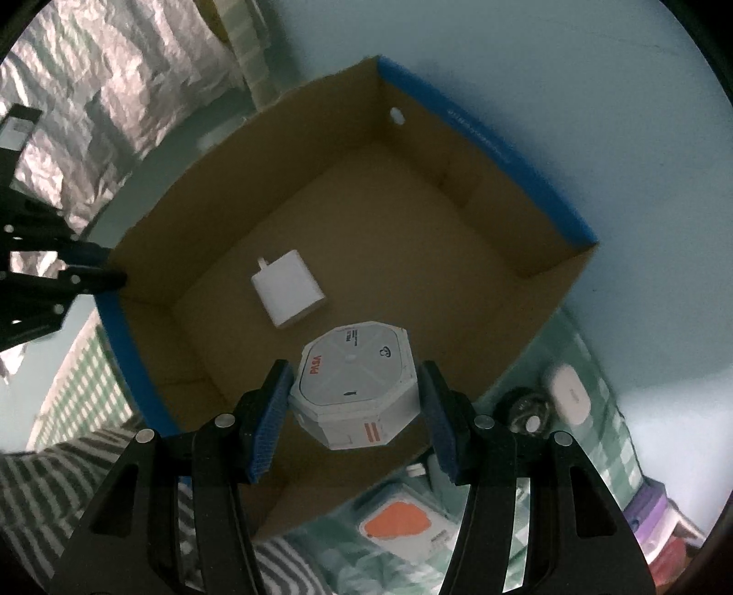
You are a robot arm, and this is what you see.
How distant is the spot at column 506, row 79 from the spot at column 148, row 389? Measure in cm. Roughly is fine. Approximately 33 centimetres.
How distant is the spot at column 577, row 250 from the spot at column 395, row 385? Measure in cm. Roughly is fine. Approximately 17 centimetres.
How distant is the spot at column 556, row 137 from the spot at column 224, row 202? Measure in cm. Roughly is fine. Approximately 26 centimetres.
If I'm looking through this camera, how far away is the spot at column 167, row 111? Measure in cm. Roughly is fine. 32 centimetres from the camera.
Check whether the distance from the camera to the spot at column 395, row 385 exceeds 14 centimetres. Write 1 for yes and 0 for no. 0
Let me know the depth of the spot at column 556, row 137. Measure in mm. It's about 135 millimetres away.
